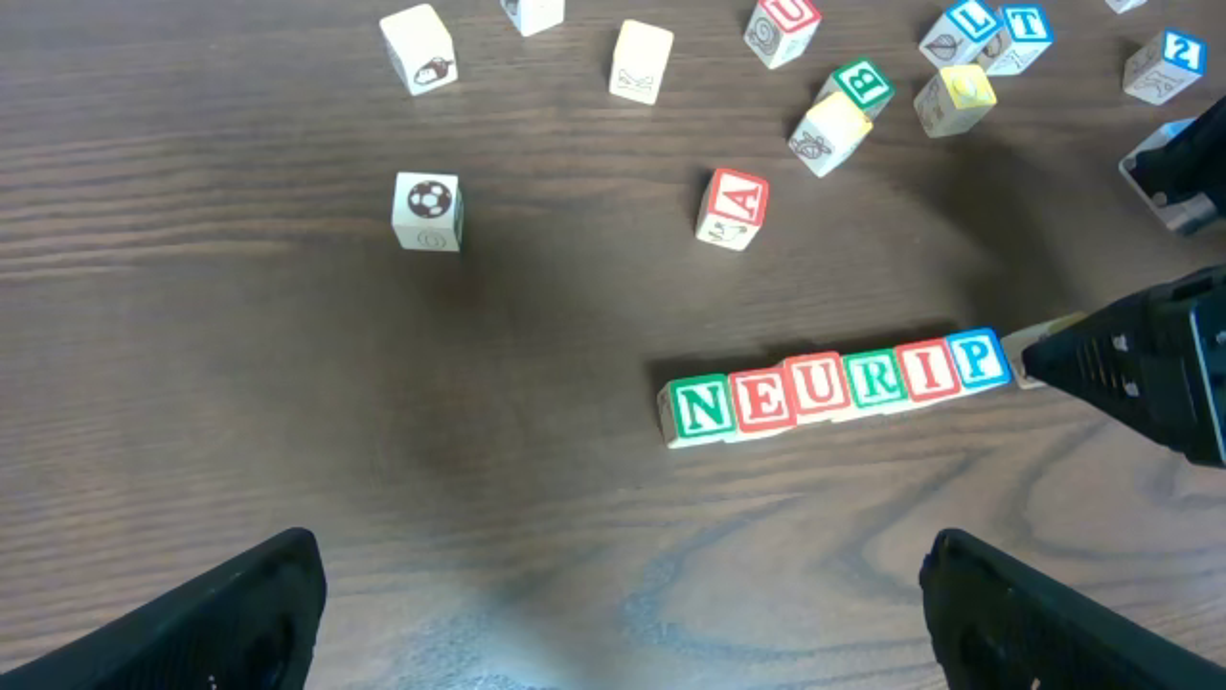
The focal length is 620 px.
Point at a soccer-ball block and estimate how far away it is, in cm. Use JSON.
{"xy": [428, 207], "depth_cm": 30.8}
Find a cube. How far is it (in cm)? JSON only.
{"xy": [1169, 64], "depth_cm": 40.2}
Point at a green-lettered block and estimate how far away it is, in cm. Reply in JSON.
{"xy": [696, 401], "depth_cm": 29.7}
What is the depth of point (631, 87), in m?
0.367
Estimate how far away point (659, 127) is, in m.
0.374
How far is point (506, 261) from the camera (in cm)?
33.8
